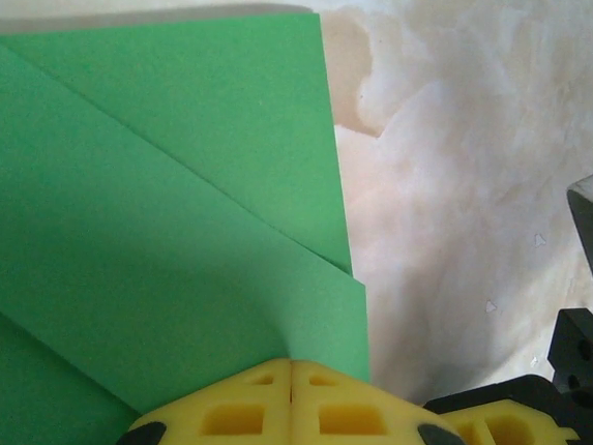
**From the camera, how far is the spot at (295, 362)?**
about 3.4 in

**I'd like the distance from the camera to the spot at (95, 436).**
about 2.7 in

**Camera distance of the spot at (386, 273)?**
about 4.5 in

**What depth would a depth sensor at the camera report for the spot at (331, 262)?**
about 3.8 in

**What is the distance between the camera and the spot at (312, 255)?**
about 3.6 in

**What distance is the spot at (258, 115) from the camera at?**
about 3.1 in

